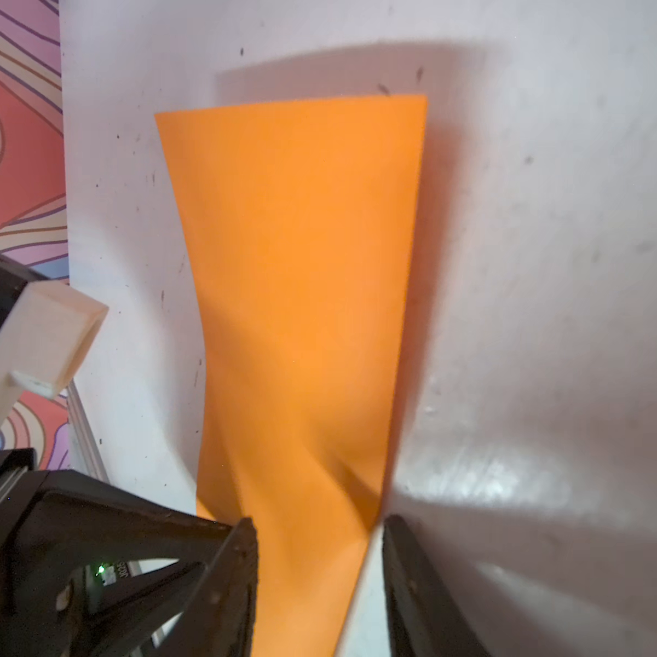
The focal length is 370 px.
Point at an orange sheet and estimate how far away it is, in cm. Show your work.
Pixel: (295, 179)
Edge pixels: (290, 101), (340, 629)
Size in pixels = √((340 - 290)² + (629 - 101)²) = 530 px
True size ≈ 14.7 cm
Depth = focal length × true size / size in pixels = 370 × 14.7 / 530 = 10.3 cm
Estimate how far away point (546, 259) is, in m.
0.064
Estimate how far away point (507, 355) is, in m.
0.072
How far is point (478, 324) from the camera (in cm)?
7.5
